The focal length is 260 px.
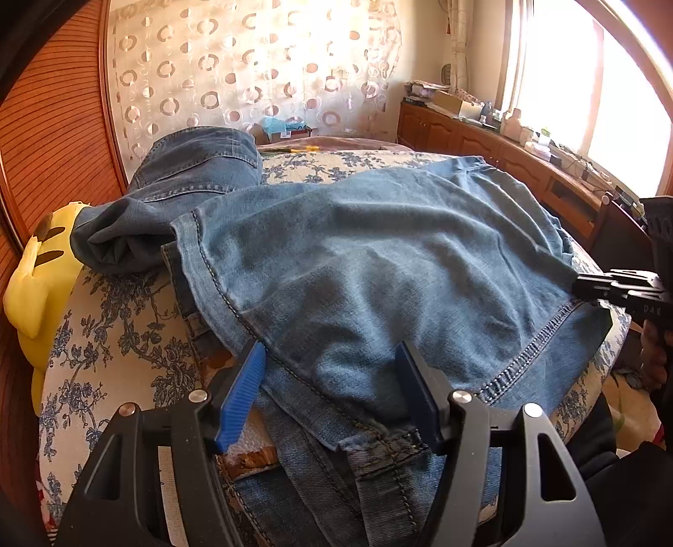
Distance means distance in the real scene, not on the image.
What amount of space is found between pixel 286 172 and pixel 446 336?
0.971ft

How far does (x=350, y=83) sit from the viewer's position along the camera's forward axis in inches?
62.64

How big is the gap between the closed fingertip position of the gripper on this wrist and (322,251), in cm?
5.3

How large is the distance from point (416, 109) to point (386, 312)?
2213mm

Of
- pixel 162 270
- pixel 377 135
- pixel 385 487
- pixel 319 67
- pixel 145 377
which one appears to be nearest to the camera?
pixel 385 487

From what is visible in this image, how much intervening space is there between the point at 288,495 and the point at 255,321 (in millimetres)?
79

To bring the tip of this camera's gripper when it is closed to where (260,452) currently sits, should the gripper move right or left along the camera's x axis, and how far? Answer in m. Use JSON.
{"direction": "left", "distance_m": 0.028}

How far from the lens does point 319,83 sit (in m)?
1.562

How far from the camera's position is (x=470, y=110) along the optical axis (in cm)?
132.1

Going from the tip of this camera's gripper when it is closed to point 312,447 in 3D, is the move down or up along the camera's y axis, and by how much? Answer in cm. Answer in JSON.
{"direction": "down", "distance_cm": 2.9}

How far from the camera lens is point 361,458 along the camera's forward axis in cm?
8.1

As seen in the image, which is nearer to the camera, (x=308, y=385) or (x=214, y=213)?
(x=308, y=385)

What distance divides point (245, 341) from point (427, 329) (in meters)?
0.084

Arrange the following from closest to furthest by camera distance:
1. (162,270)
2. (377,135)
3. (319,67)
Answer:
(162,270)
(319,67)
(377,135)

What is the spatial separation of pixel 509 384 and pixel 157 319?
0.222 metres

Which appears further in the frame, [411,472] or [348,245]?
[348,245]

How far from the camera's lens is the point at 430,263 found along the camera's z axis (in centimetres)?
14.2

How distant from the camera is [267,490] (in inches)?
3.07

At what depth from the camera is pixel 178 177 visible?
0.186m

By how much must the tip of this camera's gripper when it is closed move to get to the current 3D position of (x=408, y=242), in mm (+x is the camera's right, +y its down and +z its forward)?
(48, -59, 23)

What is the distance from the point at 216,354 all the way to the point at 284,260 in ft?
0.204

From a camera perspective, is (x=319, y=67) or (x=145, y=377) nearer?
(x=145, y=377)

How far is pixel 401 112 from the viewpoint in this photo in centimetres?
184.8

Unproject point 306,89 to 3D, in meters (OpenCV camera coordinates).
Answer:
(-0.180, -1.472, 1.578)

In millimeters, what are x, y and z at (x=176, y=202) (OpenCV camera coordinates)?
(-114, -59, 162)

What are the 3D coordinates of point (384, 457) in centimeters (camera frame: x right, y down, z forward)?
(2.1, 6.6, 8.0)

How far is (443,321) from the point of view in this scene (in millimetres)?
120
